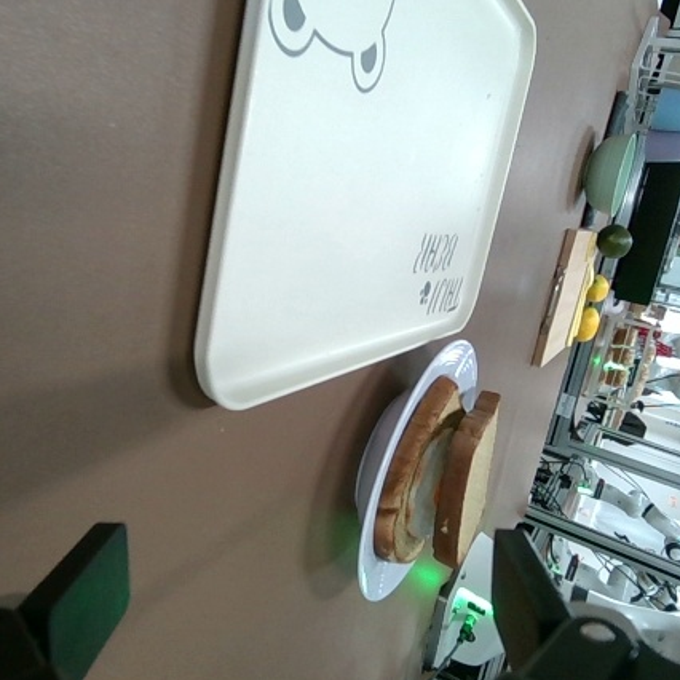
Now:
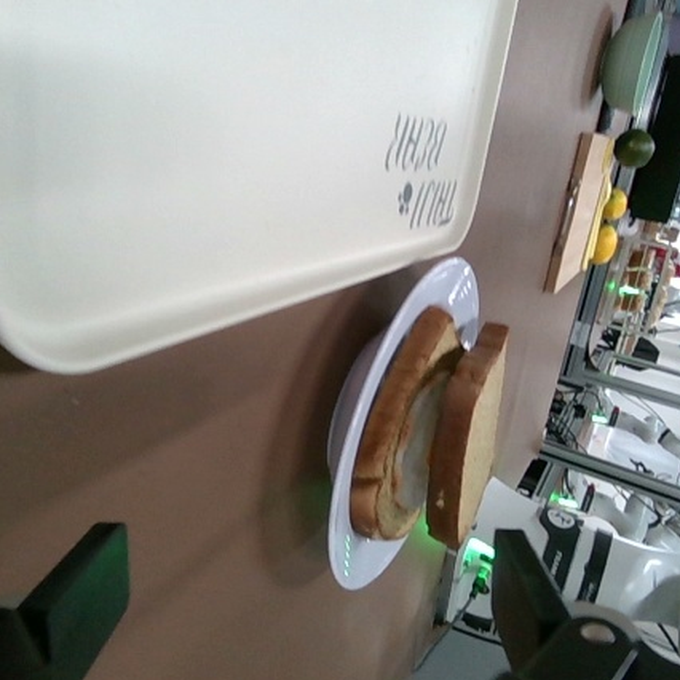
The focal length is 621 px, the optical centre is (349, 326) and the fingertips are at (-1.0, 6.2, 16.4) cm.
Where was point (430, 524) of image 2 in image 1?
[435, 549]
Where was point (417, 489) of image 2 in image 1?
[425, 521]
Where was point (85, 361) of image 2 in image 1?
[242, 402]
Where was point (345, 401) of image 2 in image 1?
[373, 449]
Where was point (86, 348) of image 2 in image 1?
[243, 394]
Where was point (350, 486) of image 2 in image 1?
[375, 513]
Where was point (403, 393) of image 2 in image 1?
[417, 443]
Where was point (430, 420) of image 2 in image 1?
[437, 466]
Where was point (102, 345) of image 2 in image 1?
[250, 392]
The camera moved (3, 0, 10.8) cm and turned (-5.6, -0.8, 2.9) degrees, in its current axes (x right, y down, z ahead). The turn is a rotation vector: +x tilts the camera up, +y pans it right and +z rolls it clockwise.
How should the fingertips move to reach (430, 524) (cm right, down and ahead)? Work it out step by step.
Match in image 1: (435, 549)
Lens distortion: small
Corrected for the turn = (435, 549) rotated by (5.6, 0.8, -2.9) degrees = (451, 478)
Parallax in y = 478 − 524 = -46 px
Pixels from centre = 478 − 326 = 152 px
Depth = (focal length × move down − pixels from centre × move ahead) / parallax = (621 × 0 − 152 × 10.8) / (-46) = (0 − 1641.6) / (-46) = -1641.6 / (-46) = 35.7 cm
Right of the camera = (x − centre x) × depth / focal length = (430 − 349) × 35.7 / 621 = 4.7 cm
Down from the camera = (y − centre y) × depth / focal length = (524 − 326) × 35.7 / 621 = 11.4 cm
From the fingertips = (right, down, depth) − fingertips = (4.7, 11.4, 35.7) − (-1.0, 6.2, 16.4) = (5.7, 5.2, 19.3) cm
Between the fingers? no
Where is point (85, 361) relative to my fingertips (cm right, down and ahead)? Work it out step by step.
Match in image 1: (242, 402)
Lens distortion: small
Corrected for the turn = (242, 402) rotated by (5.6, 0.8, -2.9) degrees = (254, 346)
Parallax in x = 254 − 85 = 169 px
Pixels from centre = 254 − 349 = -95 px
Depth = (focal length × move right − pixels from centre × move ahead) / parallax = (621 × 3 − (-95) × 10.8) / 169 = (1863 − (-1026)) / 169 = 2889 / 169 = 17.1 cm
Right of the camera = (x − centre x) × depth / focal length = (85 − 349) × 17.1 / 621 = -7.3 cm
Down from the camera = (y − centre y) × depth / focal length = (361 − 326) × 17.1 / 621 = 1.0 cm
From the fingertips = (right, down, depth) − fingertips = (-7.3, 1.0, 17.1) − (-1.0, 6.2, 16.4) = (-6.3, -5.2, 0.7) cm
Between the fingers? no
